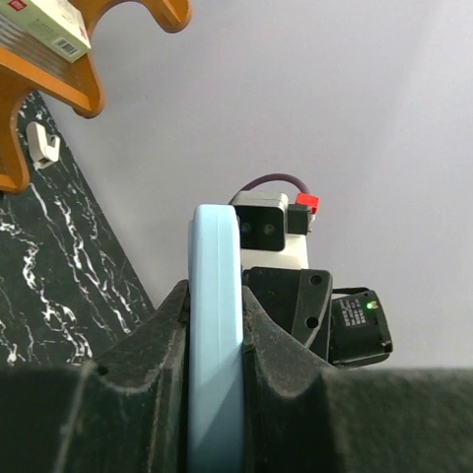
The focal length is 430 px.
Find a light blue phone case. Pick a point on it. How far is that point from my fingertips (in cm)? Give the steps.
Where the fingertips would meet: at (214, 291), depth ≈ 14.9 cm
Light blue phone case: at (215, 347), depth ≈ 9.4 cm
Ahead = object depth - fingertip depth = 9.4 - 14.9 = -5.5 cm
Right of the fingertips ≈ 0.1 cm
Down from the fingertips ≈ 0.6 cm
Total distance = √(ahead² + right² + down²) = √((-5.5)² + 0.1² + 0.6²) = 5.5 cm
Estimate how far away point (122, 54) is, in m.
0.71
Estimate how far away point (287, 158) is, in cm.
70.6
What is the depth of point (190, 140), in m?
0.73
